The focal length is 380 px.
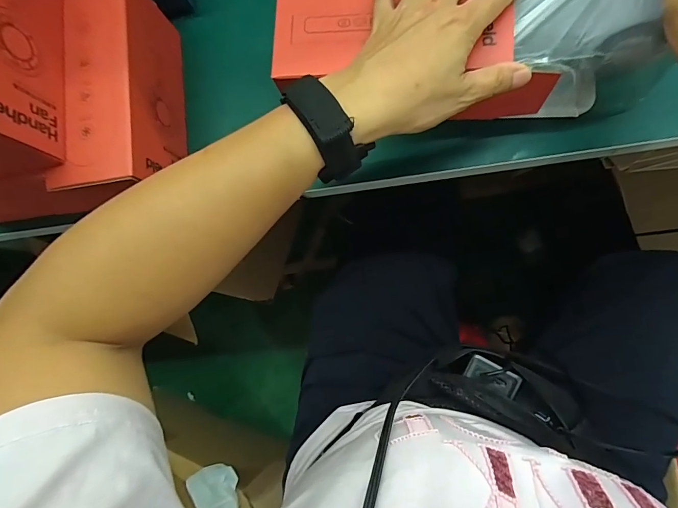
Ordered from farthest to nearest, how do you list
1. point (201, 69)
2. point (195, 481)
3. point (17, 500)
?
point (195, 481) > point (201, 69) > point (17, 500)

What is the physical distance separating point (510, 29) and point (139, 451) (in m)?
0.34

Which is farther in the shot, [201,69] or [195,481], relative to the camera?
[195,481]

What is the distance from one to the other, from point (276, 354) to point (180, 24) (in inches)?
35.59

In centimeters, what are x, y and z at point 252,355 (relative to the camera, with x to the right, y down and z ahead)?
(-24.7, 29.8, 113.5)

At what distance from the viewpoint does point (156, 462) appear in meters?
0.19

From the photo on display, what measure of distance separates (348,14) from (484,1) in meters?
0.10

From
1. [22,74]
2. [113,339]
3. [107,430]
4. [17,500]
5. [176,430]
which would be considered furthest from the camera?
[176,430]

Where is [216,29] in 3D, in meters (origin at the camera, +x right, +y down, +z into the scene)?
(-0.128, -0.237, 0.419)

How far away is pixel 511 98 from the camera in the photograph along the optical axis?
1.084 ft

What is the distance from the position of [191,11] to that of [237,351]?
0.90m

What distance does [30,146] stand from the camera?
29.5cm

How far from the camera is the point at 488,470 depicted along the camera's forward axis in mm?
192

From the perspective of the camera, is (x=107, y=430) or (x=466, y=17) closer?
(x=107, y=430)

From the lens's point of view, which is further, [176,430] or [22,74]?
[176,430]

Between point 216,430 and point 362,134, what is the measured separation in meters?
1.04

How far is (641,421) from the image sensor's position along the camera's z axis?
0.38 meters

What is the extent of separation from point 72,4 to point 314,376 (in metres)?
0.45

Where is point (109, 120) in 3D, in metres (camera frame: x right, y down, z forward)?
(-0.183, -0.107, 0.322)

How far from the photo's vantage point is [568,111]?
326 millimetres

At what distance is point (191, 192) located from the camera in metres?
0.22

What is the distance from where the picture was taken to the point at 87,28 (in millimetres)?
333

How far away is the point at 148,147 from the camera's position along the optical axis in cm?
33.2
